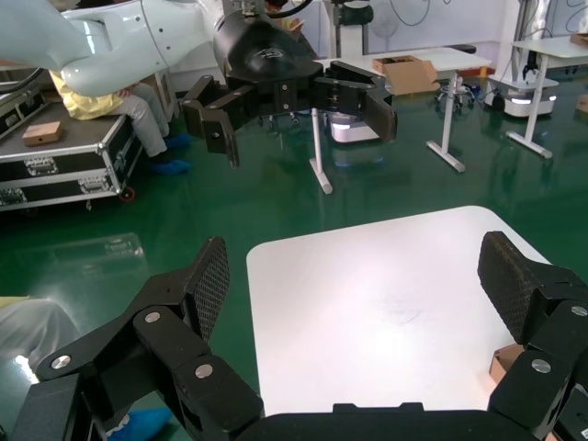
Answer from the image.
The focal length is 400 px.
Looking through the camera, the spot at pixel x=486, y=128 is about 3.130 meters away.
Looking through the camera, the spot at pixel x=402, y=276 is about 0.767 meters away.
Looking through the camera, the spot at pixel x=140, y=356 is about 0.101 meters away.
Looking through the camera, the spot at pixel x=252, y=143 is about 3.387 meters away.
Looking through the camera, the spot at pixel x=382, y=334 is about 0.652 meters away.
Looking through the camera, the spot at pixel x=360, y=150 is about 3.042 meters away.
